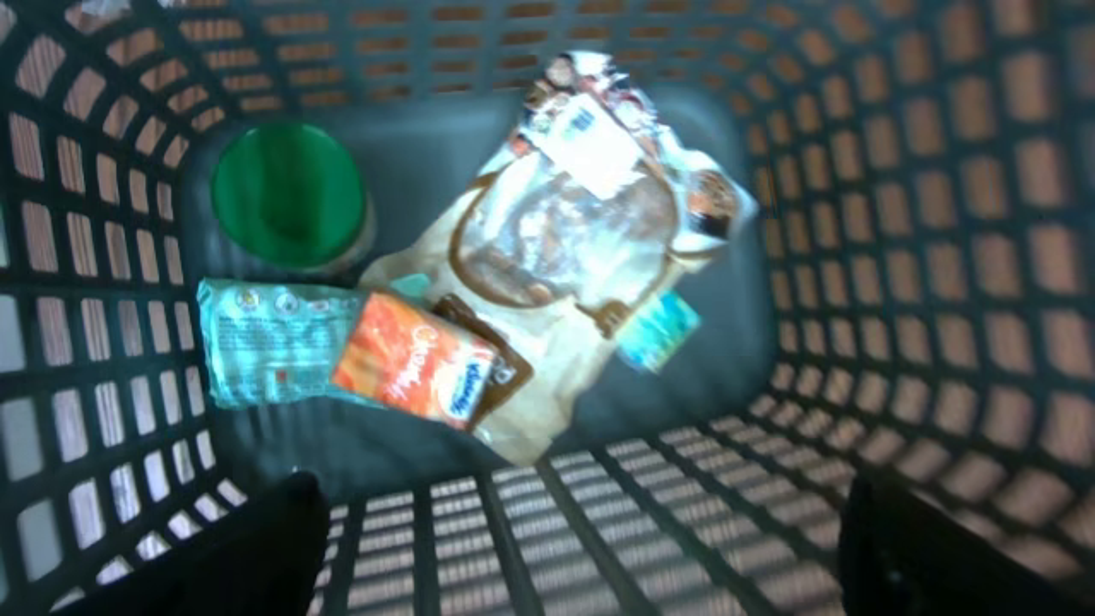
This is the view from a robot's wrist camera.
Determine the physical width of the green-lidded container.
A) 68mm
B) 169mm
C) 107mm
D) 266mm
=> A) 68mm
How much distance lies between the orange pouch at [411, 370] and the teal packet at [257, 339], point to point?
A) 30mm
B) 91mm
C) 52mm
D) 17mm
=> B) 91mm
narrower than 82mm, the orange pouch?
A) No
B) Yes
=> B) Yes
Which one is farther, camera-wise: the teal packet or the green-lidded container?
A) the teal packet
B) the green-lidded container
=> A) the teal packet
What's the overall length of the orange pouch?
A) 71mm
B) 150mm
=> A) 71mm
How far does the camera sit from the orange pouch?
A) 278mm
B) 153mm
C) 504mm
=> A) 278mm
